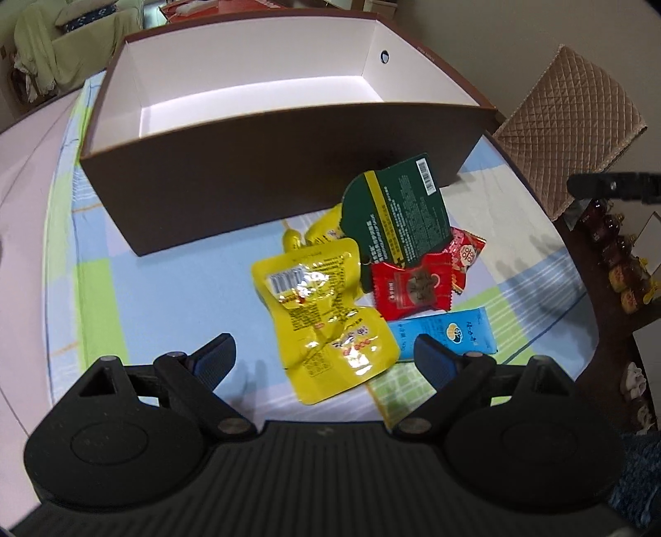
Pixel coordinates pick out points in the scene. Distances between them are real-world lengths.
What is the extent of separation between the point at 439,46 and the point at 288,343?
288.1 cm

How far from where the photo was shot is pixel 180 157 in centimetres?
16.8

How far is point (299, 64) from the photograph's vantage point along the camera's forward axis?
0.37m

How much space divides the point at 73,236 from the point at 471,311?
396mm

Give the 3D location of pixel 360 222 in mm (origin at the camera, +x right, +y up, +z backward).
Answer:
(25, 28, -233)

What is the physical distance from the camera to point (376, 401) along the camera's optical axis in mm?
211

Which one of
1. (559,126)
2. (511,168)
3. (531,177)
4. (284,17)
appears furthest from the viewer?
(531,177)

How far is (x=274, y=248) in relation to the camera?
0.853 ft

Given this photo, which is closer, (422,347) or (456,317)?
(422,347)

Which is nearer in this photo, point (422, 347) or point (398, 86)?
point (422, 347)

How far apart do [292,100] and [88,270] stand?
317 mm

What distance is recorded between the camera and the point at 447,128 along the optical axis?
0.784ft

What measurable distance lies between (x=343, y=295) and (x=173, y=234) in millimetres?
148

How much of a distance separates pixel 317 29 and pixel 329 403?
1.432 ft

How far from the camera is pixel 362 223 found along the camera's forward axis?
23.4cm

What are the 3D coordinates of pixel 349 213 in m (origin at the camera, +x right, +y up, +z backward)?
(0.016, 0.033, -0.228)

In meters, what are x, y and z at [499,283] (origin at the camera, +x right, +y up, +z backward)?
(0.180, -0.027, -0.284)

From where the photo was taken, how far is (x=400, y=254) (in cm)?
25.3

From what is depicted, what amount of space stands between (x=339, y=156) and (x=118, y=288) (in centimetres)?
21.5

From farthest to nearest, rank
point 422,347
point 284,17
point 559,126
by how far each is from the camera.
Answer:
1. point 559,126
2. point 284,17
3. point 422,347

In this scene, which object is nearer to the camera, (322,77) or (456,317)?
(456,317)

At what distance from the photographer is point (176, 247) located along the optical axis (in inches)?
9.60

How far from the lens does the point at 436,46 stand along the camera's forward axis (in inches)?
83.20
